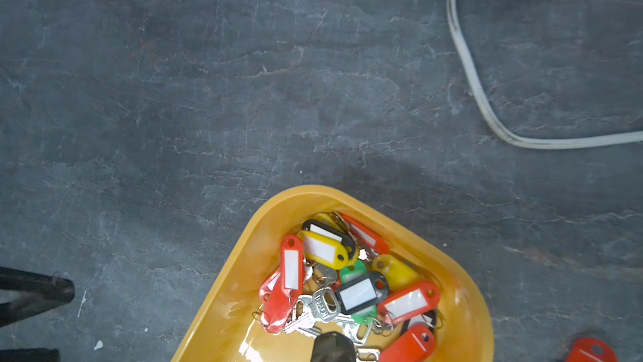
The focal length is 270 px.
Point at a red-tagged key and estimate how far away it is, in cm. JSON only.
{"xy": [369, 238], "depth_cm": 20.7}
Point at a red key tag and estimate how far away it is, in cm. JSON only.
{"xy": [411, 348], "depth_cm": 20.2}
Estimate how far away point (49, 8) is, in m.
0.331
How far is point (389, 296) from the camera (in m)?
0.203
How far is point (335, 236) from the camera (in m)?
0.211
